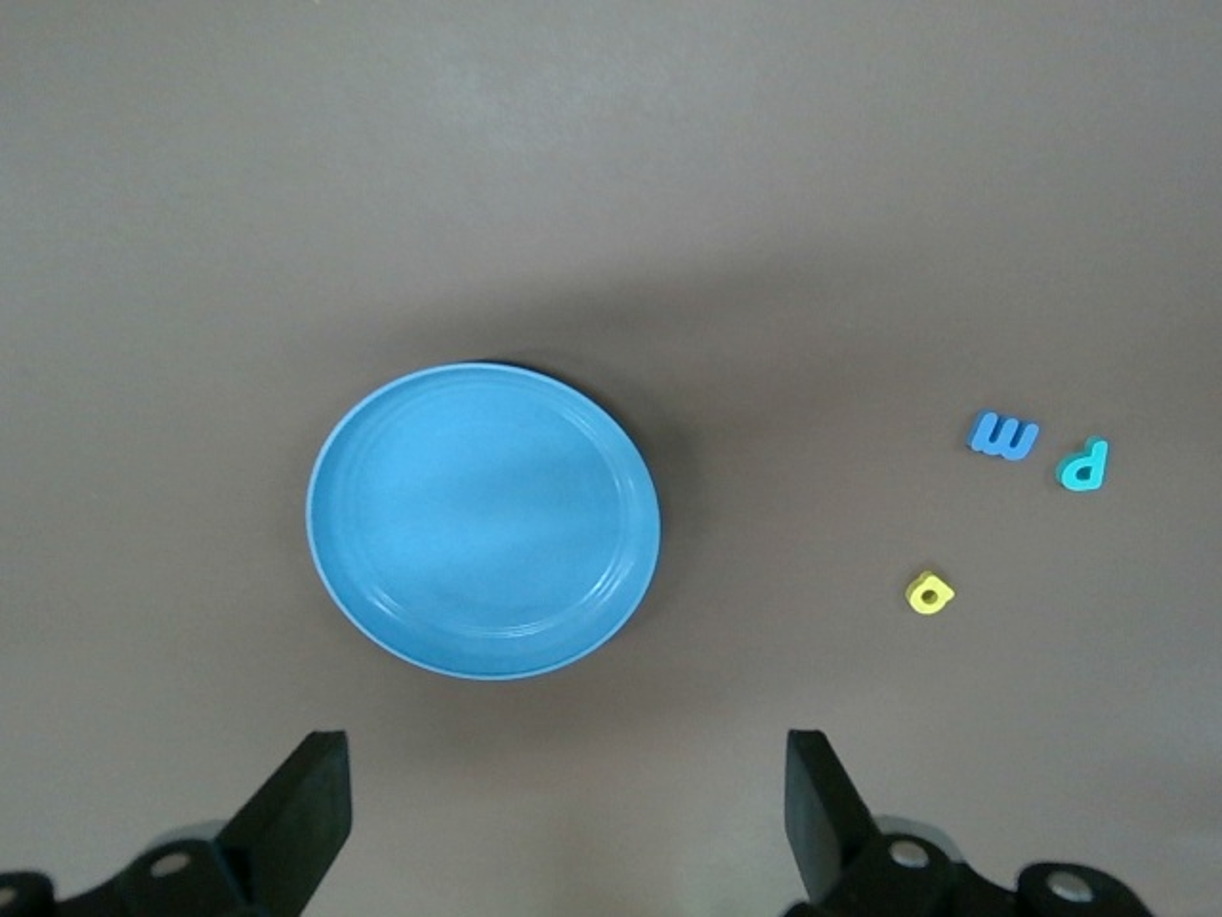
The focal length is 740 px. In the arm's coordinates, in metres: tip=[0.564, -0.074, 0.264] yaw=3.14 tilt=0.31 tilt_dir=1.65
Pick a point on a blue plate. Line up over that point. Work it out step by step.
Blue plate: pixel (485, 526)
Spot straight below the gripper: (583, 402)
Gap right in the image ≈ -0.060 m
Gap up in the image ≈ -0.078 m
Image right, in the arm's axes = (cos(yaw), sin(yaw)) = (cos(3.14), sin(3.14)) = (-1.000, 0.002)
Image up, in the arm's axes = (-sin(yaw), cos(yaw)) = (-0.002, -1.000)
Move = gap right × image right + gap up × image up = -0.060 × (-1.000, 0.002) + (-0.078) × (-0.002, -1.000) = (0.060, 0.078) m
New position = tip + move = (0.564, -0.074) + (0.060, 0.078) = (0.624, 0.004) m
Distance to move = √(0.060² + 0.078²) = 0.098 m
Already lined up (within 0.02 m)? 0.098 ≥ 0.02, so no
